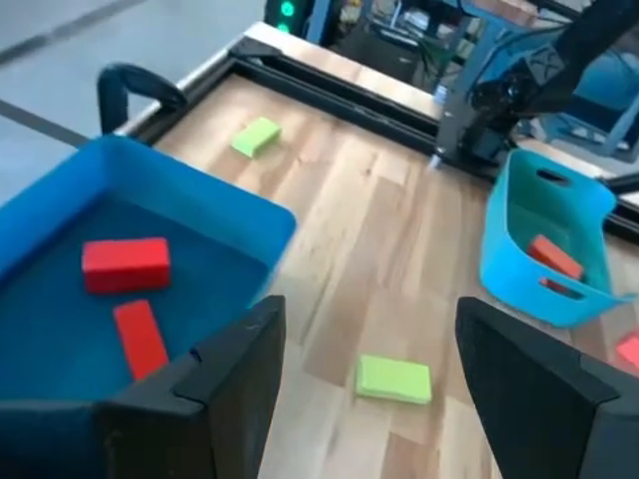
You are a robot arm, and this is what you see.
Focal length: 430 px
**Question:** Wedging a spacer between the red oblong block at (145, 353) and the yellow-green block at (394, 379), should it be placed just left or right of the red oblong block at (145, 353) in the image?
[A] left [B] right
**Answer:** B

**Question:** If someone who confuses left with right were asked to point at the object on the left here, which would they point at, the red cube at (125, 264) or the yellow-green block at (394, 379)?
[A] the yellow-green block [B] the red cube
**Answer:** A

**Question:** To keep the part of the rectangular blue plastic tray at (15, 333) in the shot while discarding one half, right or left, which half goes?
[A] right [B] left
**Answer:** A

